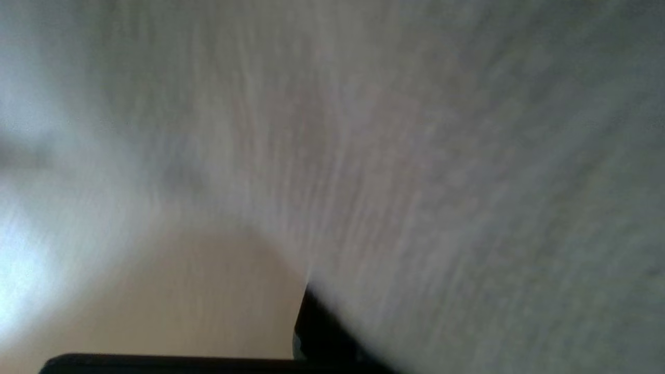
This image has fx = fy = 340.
Q1. Who's farther from the camera here, the spot at <111, 213> or the spot at <10, 252>?
A1. The spot at <10, 252>

Q2. What's the 3D distance the spot at <111, 213> to the spot at <131, 197>?
A2. 0.035 m

Q3. depth from camera for the spot at <176, 333>
A3. 0.375 m

Q4. Going by depth from the camera, is the spot at <131, 197> the nearer one relative to the spot at <35, 294>? Reply YES or NO.
A4. YES

Q5. camera to the spot at <59, 200> distance pls
A5. 0.351 m

Q6. Along the viewing direction, how far away is the spot at <161, 255>?
A6. 0.342 m

